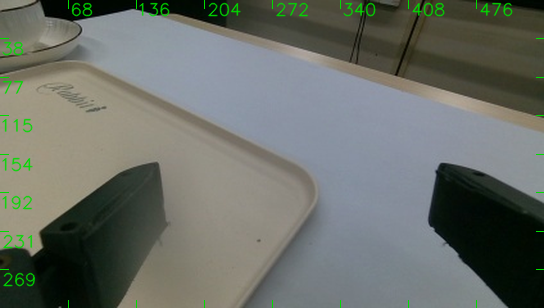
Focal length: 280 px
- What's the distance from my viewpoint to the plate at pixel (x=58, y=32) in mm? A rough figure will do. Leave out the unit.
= 414
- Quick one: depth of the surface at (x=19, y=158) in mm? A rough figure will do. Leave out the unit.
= 228
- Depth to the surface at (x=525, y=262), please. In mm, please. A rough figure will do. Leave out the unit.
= 61
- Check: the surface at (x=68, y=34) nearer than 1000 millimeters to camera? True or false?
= True
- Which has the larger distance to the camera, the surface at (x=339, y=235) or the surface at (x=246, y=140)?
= surface at (x=246, y=140)
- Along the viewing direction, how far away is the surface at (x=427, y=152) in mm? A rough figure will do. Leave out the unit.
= 270
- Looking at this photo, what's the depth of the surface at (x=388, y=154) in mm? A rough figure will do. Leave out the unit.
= 264
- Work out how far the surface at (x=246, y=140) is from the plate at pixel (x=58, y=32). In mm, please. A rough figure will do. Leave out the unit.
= 379
